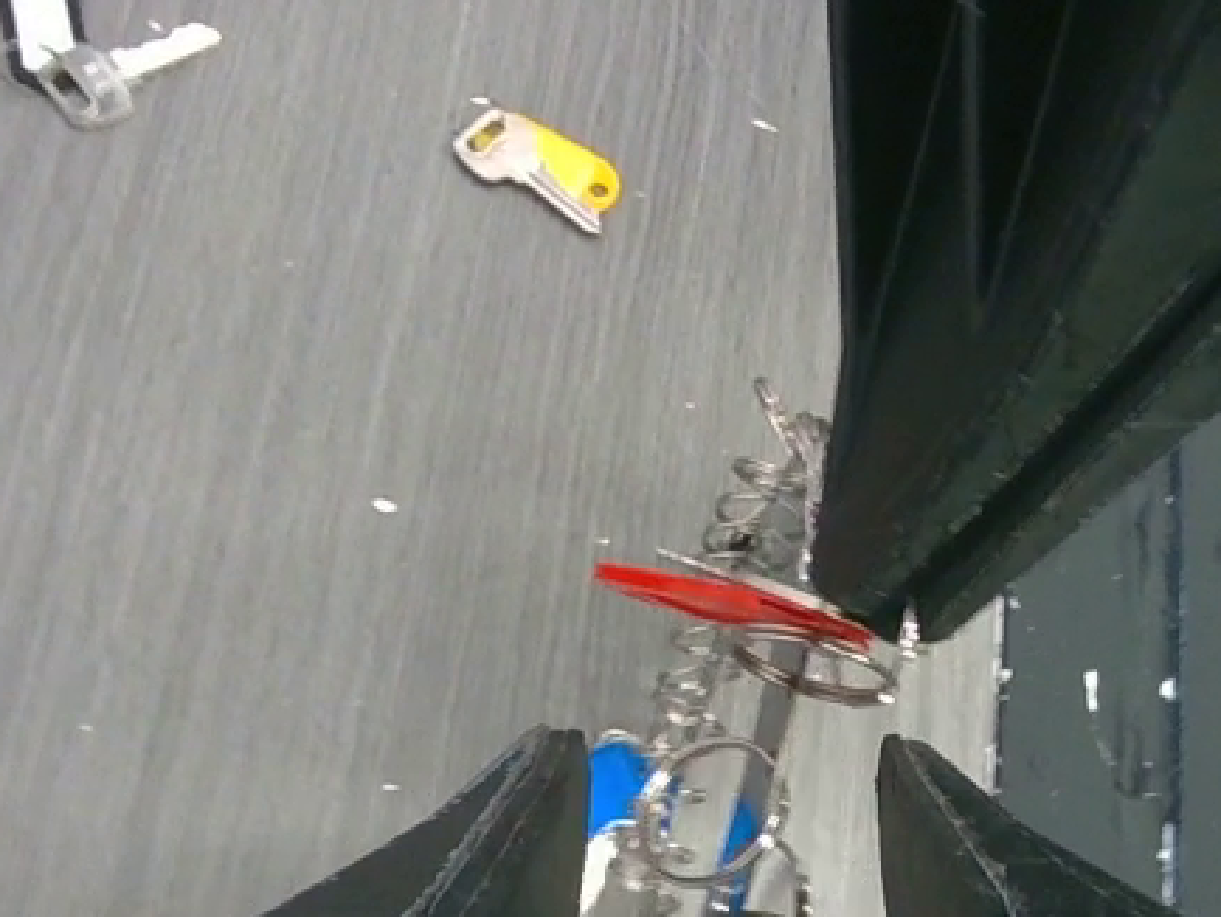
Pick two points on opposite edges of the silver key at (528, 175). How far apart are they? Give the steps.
True size ~ 5.0 cm
Edge pixels: (476, 123), (586, 233)
Size in pixels = sqrt((586 - 476)**2 + (233 - 123)**2) = 156 px
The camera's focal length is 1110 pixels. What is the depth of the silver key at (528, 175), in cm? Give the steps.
Distance = focal length * true size / size in pixels = 1110 * 5.0 / 156 = 35.6 cm
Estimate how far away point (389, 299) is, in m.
0.331
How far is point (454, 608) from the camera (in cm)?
31.2
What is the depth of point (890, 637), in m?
0.123
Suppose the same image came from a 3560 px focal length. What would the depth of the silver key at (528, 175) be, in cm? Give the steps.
Distance = focal length * true size / size in pixels = 3560 * 5.0 / 156 = 114.1 cm
